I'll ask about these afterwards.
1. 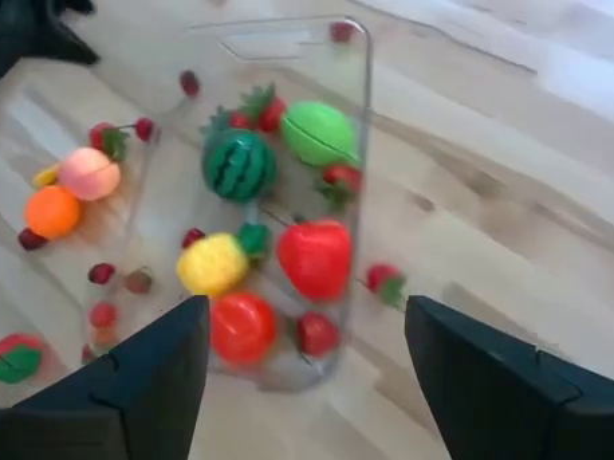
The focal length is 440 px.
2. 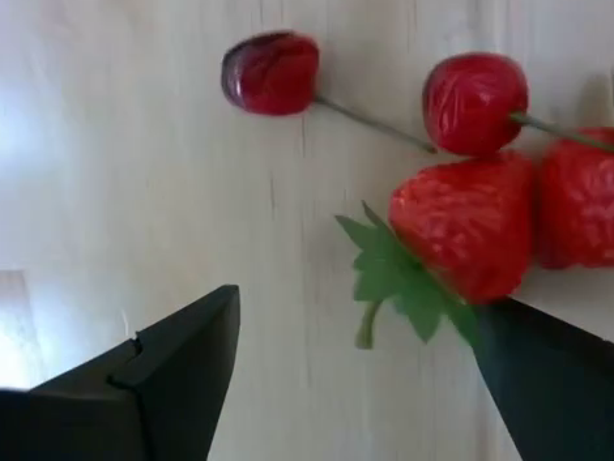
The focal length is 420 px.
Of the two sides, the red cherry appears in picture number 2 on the right.
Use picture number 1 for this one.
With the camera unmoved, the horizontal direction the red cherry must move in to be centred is right.
